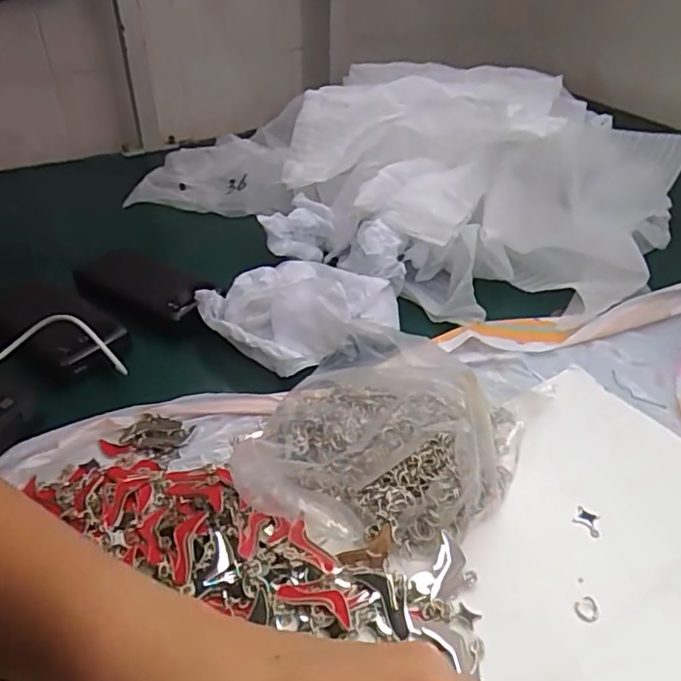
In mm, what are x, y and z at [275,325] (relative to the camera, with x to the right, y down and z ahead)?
(-59, -14, 533)

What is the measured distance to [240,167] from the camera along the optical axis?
0.791m

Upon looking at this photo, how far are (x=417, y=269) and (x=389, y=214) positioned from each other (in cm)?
8.0

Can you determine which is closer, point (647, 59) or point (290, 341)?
point (290, 341)

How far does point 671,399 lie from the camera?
1.650ft

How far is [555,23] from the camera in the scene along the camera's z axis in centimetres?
131.6

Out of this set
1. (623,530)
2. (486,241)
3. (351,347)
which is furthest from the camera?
(486,241)

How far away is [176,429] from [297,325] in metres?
0.140

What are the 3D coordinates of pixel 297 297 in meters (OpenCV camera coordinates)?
(-0.039, -0.039, 0.521)

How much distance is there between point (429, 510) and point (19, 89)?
3.073ft

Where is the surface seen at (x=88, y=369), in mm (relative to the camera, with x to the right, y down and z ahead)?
(-219, 25, 510)

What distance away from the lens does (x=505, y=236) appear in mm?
593

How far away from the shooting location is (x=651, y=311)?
0.596m

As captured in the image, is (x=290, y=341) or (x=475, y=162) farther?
(x=475, y=162)

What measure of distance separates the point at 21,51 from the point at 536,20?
1.065 meters

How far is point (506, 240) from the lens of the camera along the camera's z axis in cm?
59.6

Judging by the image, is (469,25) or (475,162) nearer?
(475,162)

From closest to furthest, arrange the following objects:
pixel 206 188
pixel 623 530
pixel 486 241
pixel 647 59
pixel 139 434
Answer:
pixel 623 530 → pixel 139 434 → pixel 486 241 → pixel 206 188 → pixel 647 59

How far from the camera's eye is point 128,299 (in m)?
0.575

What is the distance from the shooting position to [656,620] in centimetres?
35.4

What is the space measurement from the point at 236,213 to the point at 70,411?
382 millimetres

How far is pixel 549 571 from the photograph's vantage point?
0.376 m

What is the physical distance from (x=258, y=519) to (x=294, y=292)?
0.206 m
